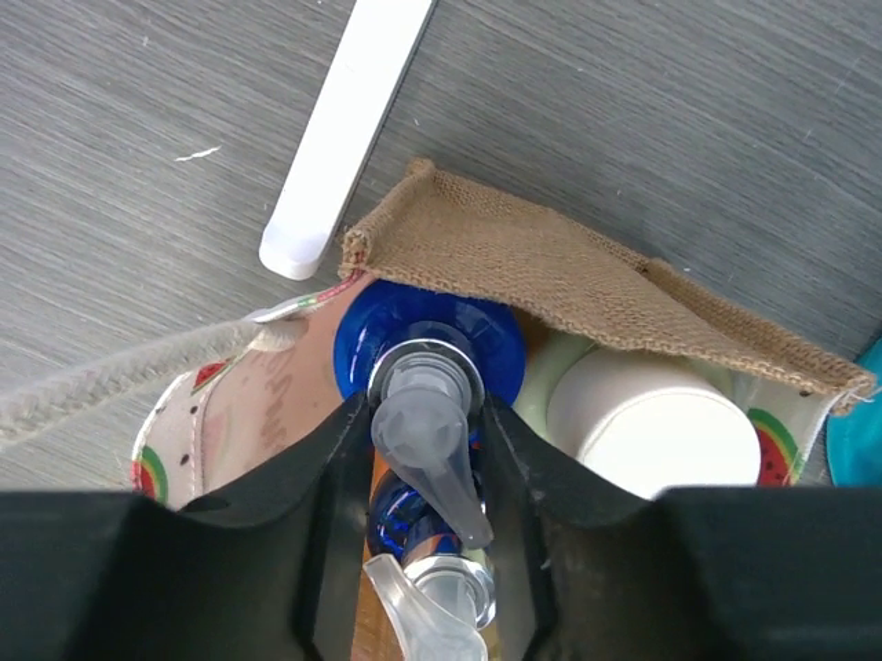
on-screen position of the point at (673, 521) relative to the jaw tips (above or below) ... below
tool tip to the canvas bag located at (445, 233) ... 5.3 centimeters
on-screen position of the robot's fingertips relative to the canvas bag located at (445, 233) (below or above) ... below
